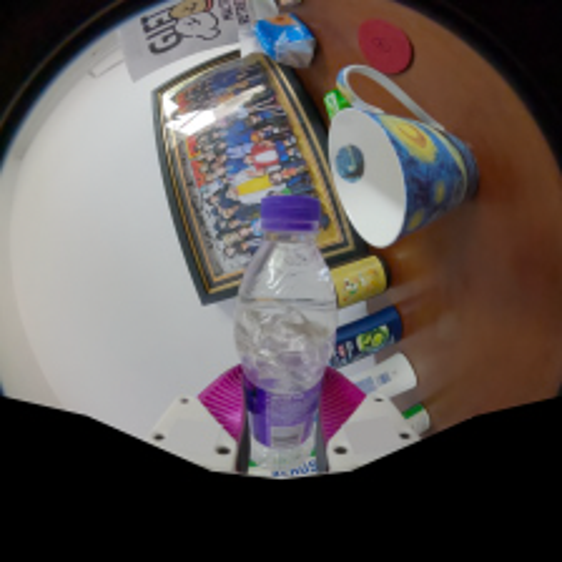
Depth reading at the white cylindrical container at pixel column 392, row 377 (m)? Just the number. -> 0.317
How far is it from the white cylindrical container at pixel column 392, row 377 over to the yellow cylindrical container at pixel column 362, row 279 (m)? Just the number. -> 0.183
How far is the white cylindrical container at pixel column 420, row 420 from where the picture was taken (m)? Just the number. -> 0.260
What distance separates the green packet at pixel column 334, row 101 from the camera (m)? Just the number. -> 0.227
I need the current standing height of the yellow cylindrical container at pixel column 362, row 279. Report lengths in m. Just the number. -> 0.093
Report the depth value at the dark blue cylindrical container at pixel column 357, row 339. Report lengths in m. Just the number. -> 0.330
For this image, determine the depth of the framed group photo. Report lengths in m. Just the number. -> 0.360
